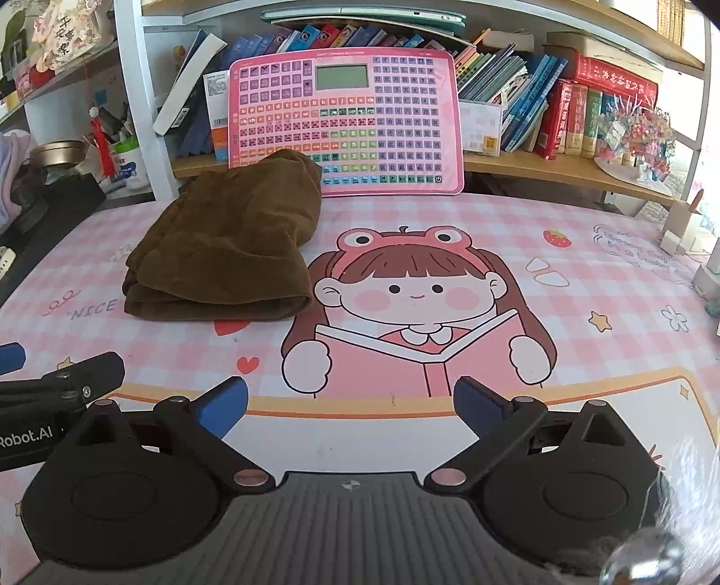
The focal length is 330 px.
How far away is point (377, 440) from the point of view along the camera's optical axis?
0.183m

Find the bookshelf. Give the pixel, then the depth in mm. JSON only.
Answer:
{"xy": [563, 167], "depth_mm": 433}

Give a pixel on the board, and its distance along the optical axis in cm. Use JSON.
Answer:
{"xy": [347, 122], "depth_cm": 39.5}

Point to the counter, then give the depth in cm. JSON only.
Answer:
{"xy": [585, 252], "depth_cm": 31.8}

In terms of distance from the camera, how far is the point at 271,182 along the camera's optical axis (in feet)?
0.977

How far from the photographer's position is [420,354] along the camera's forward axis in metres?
0.230

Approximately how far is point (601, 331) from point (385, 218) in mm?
260

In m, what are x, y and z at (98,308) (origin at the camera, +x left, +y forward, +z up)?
(0.262, 0.283, -0.009)

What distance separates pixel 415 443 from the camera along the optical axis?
180mm

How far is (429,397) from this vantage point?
20.3cm

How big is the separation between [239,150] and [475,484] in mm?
455

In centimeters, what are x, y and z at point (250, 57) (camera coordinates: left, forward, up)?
(15.0, 40.4, 37.3)

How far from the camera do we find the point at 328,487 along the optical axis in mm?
54

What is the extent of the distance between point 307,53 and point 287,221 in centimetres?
29.2

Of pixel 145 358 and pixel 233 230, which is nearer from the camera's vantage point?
pixel 145 358

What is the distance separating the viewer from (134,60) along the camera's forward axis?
318 millimetres

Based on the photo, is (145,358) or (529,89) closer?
(145,358)

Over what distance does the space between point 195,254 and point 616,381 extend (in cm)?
35.3

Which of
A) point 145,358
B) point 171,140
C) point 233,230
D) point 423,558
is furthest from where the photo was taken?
point 171,140

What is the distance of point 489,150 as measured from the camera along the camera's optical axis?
434mm
